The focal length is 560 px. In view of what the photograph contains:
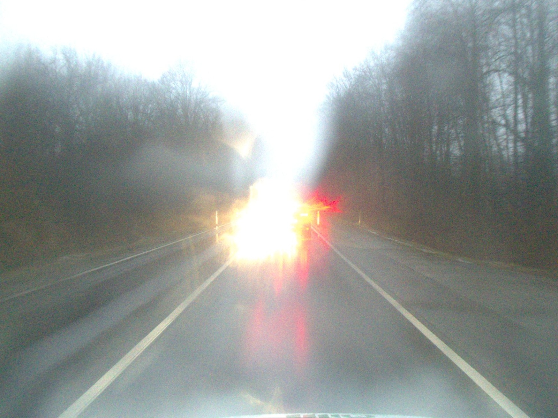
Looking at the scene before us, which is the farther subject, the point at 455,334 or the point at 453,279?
the point at 453,279

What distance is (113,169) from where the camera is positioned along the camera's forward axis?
32770mm

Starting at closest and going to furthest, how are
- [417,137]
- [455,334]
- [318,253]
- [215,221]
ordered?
[455,334] → [318,253] → [417,137] → [215,221]

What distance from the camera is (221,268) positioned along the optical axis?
1373 cm

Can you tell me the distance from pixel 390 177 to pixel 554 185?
27.0 m

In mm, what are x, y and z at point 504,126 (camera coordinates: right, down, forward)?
(9555, -3342, 23535)

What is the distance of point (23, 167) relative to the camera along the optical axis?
87.5ft

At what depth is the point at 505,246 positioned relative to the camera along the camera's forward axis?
22.2 metres

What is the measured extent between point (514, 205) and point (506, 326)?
51.7 feet

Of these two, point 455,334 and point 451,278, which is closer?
point 455,334

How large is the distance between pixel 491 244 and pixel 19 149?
21.9 meters

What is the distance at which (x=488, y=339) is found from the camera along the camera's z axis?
668cm

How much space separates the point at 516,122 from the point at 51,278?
18105 millimetres

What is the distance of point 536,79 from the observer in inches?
920

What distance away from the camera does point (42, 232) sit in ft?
79.9

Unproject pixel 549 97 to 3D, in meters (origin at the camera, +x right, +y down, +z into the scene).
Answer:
(11.49, -4.50, 23.42)

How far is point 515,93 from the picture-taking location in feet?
78.8

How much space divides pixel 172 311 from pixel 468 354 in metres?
3.94

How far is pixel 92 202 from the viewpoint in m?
34.0

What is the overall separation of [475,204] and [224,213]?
75.5 ft

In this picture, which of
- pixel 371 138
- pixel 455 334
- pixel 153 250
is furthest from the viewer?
pixel 371 138

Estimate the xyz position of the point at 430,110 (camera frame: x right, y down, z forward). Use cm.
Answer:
(828, -510, 3040)

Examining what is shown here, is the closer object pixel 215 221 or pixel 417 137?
pixel 417 137
